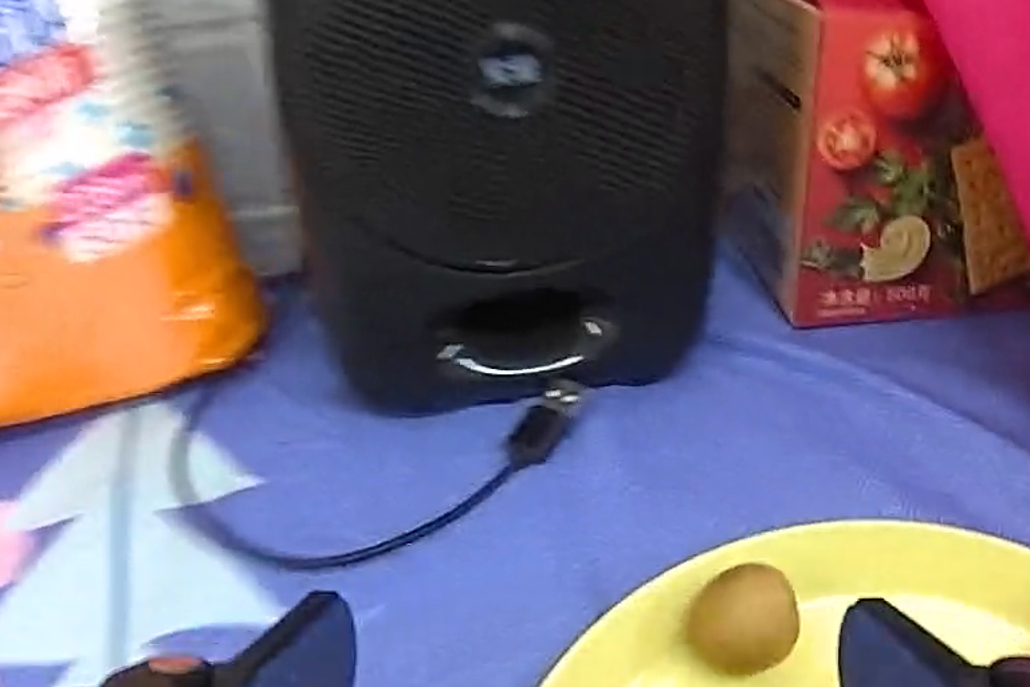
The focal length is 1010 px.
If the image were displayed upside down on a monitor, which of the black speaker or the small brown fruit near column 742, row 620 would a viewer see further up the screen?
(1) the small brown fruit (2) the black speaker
(1)
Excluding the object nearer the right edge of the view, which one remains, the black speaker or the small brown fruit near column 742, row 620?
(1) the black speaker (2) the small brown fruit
(1)
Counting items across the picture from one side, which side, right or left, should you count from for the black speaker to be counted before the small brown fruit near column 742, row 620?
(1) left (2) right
(1)
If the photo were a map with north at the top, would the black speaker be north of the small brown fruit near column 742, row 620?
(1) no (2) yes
(2)
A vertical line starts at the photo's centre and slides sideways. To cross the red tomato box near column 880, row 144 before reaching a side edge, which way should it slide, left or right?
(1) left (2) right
(2)
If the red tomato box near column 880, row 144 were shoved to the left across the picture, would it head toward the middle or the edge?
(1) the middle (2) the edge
(1)
